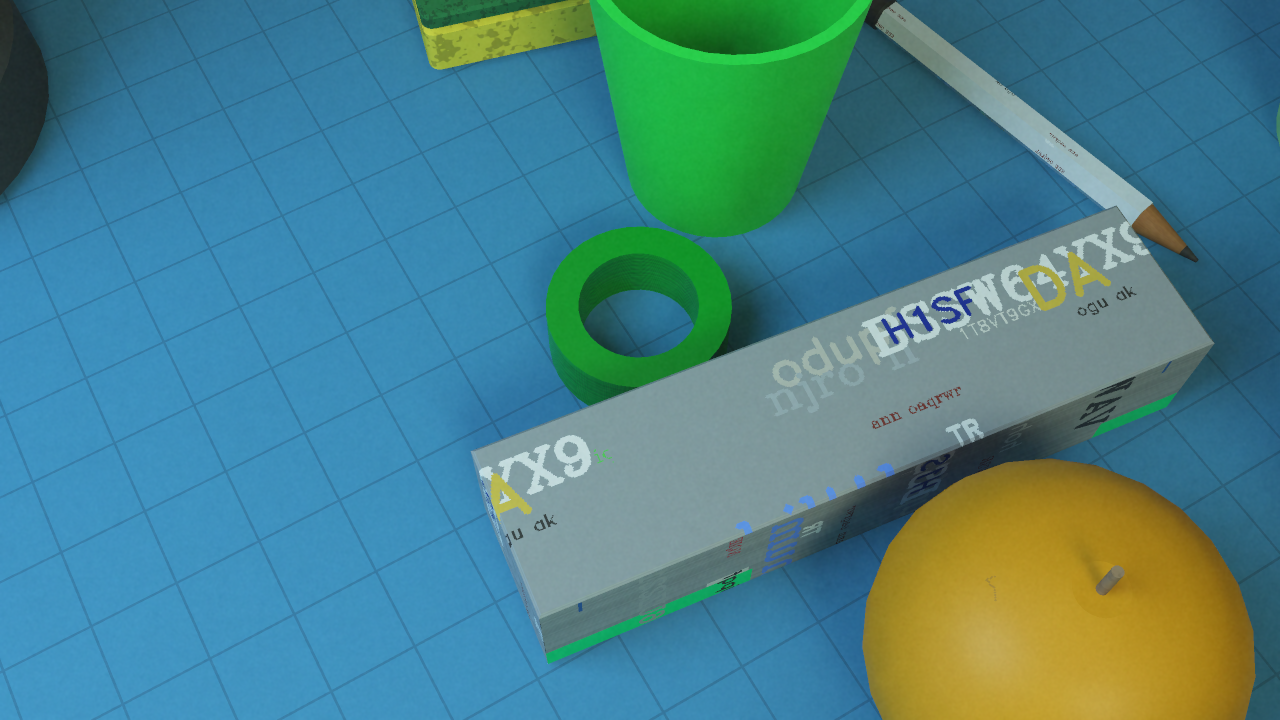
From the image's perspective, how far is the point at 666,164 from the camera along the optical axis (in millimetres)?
370

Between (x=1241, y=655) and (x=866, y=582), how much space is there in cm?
9.7

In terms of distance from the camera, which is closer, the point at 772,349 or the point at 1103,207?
the point at 772,349

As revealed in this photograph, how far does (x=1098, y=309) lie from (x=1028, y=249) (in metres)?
0.023

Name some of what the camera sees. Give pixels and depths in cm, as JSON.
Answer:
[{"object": "pencil", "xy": [1023, 123], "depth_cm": 41.0}, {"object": "box", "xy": [832, 428], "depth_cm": 33.3}]

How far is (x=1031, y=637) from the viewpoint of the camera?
0.891ft

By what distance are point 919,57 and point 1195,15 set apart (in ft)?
0.308

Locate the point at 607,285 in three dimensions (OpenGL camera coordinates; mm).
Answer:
(-9, 21, -387)

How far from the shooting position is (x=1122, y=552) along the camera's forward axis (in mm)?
278

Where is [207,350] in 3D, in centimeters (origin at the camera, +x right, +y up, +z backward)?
(-11.9, 0.3, -38.4)

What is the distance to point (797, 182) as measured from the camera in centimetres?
39.9

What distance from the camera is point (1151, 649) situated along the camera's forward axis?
270mm

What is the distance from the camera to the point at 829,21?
370 millimetres

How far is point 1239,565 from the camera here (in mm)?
356

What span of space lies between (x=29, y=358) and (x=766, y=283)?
20.5 centimetres

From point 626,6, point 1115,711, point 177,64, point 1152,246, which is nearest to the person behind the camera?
point 1115,711

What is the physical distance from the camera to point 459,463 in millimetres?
369

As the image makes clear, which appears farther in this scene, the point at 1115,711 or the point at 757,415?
the point at 757,415
